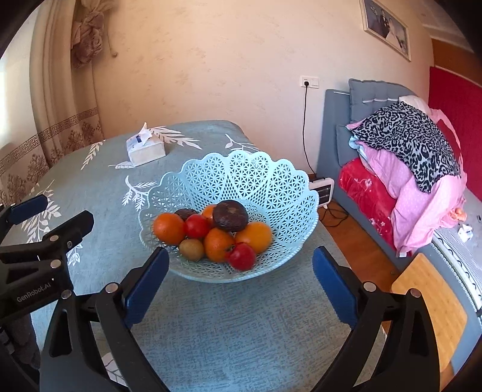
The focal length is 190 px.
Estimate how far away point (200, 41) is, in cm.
84.2
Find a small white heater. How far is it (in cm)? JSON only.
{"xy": [322, 190], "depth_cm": 128.7}
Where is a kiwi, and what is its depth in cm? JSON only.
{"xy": [192, 249], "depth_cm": 18.5}
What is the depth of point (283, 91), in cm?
115.9
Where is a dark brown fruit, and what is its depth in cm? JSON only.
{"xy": [230, 216], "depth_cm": 19.1}
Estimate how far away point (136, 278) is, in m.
0.072
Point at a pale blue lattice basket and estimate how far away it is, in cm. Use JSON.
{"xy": [241, 169], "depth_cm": 29.7}
